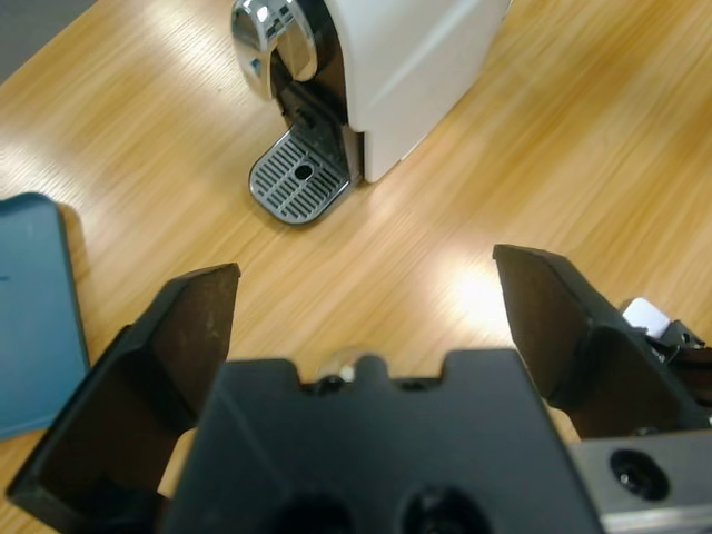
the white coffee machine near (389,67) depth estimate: 21.0 centimeters
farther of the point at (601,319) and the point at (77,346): the point at (77,346)
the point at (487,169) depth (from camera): 35.5 centimeters
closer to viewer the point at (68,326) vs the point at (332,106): the point at (332,106)
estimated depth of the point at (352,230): 34.3 centimeters
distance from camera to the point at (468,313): 33.0 centimeters
